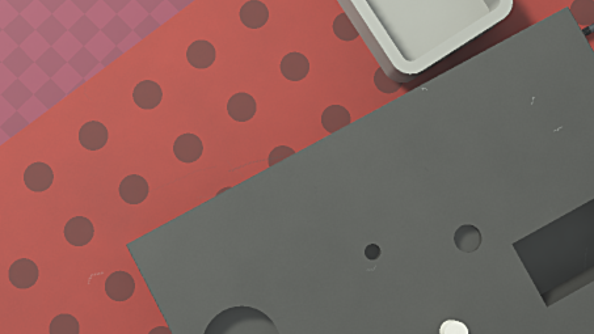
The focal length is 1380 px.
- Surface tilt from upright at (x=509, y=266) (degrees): 90°
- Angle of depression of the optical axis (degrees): 86°
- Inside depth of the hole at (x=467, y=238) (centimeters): 0.6cm
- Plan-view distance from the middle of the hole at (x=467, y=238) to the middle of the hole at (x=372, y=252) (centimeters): 4.0cm
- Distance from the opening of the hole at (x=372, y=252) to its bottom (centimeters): 0.8cm
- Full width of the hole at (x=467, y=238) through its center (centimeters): 1.2cm
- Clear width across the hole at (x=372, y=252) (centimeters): 0.7cm
